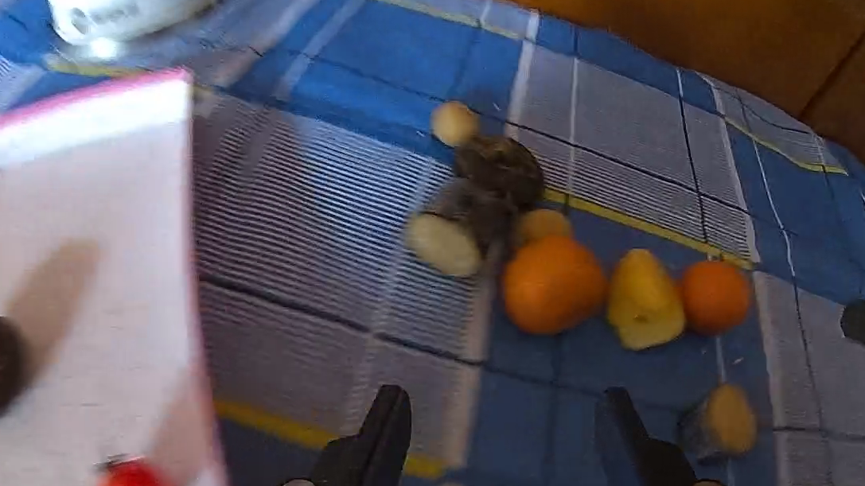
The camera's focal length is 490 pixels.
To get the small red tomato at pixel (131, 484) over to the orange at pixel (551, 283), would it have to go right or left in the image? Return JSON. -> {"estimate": "right"}
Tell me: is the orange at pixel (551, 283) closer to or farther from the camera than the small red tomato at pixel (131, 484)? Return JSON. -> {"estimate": "farther"}
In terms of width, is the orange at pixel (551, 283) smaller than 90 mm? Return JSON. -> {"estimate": true}
